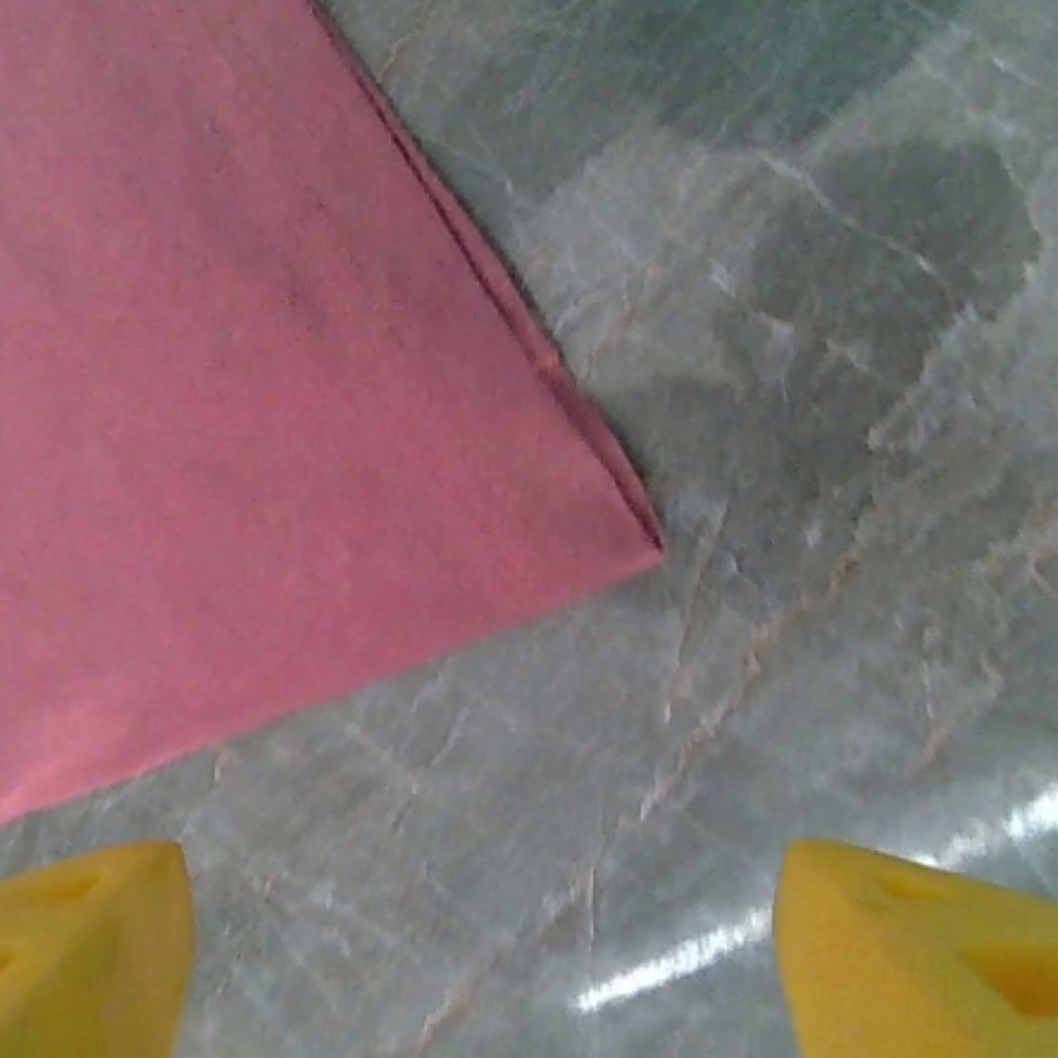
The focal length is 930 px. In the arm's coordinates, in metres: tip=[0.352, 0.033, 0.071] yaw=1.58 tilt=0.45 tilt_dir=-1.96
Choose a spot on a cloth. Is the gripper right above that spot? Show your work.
Cloth: pixel (144, 420)
Going straight down, the gripper lands at: (629, 669)
Gap right in the picture ≈ -0.088 m
Gap up in the picture ≈ 0.034 m
Picture right, in the arm's axes = (cos(yaw), sin(yaw)) = (cos(1.58), sin(1.58)) = (-0.009, 1.000)
Picture up, in the arm's axes = (-sin(yaw), cos(yaw)) = (-1.000, -0.009)
Move = gap right × picture right + gap up × picture up = -0.088 × (-0.009, 1.000) + 0.034 × (-1.000, -0.009) = (-0.033, -0.088) m
Goal = tip + move = (0.352, 0.033) + (-0.033, -0.088) = (0.319, -0.055) m
Length of the move = √((-0.033)² + (-0.088)²) = 0.094 m
Lined up (within 0.02 m)? 0.094 ≥ 0.02, so no
